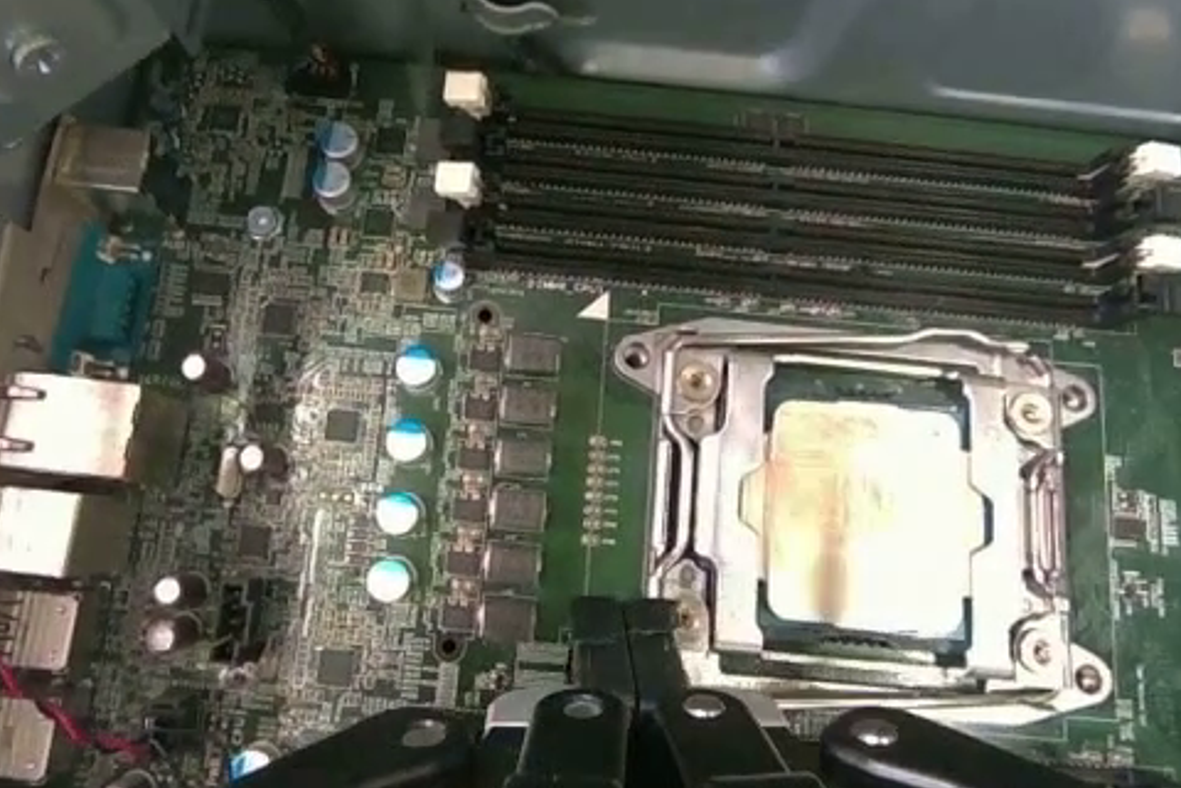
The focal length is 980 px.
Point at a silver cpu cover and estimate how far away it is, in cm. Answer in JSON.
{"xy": [862, 508], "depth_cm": 19.1}
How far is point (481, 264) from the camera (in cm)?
20.6
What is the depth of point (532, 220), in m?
0.21
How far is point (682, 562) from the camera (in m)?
0.19
